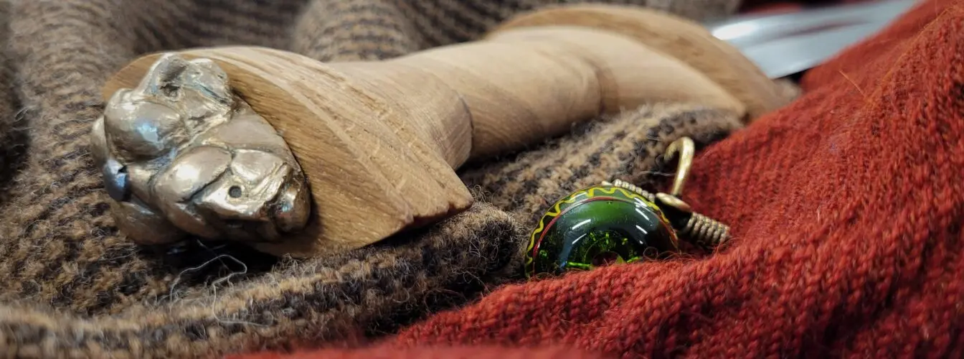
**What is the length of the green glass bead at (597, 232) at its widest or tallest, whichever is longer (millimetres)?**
About 22 millimetres.

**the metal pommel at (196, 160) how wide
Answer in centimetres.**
About 3.3 centimetres.

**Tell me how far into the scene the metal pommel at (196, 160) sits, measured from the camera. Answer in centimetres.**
About 11.6 centimetres.

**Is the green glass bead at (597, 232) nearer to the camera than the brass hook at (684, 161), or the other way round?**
The green glass bead.

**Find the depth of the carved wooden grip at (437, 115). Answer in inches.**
About 5.6 inches.

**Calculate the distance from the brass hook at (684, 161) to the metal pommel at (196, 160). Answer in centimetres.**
About 8.7 centimetres.

